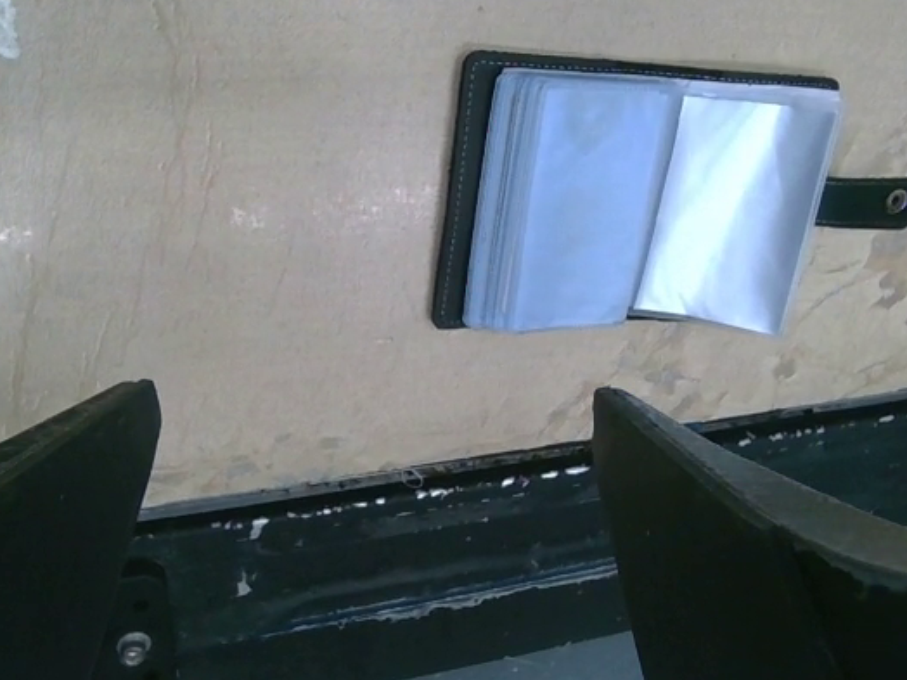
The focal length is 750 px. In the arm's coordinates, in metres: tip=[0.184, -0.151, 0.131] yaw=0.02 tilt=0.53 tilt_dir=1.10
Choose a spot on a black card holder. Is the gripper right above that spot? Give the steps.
Black card holder: pixel (876, 201)
Going straight down, the gripper lands at: (289, 219)
Gap right in the image ≈ 0.254 m
Gap up in the image ≈ -0.008 m (measured in the arm's xy plane; from this camera angle, the point appears above the landing spot)
Image right, in the arm's axes = (cos(yaw), sin(yaw)) = (cos(0.02), sin(0.02)) = (1.000, 0.020)
Image up, in the arm's axes = (-sin(yaw), cos(yaw)) = (-0.020, 1.000)
Move = gap right · image right + gap up · image up = 0.254 · (1.000, 0.020) + (-0.008) · (-0.020, 1.000) = (0.254, -0.003) m
Goal = tip + move = (0.184, -0.151) + (0.254, -0.003) = (0.438, -0.154) m
Length of the move = √(0.254² + (-0.003)²) = 0.254 m
Lined up (within 0.02 m)? 0.254 ≥ 0.02, so no
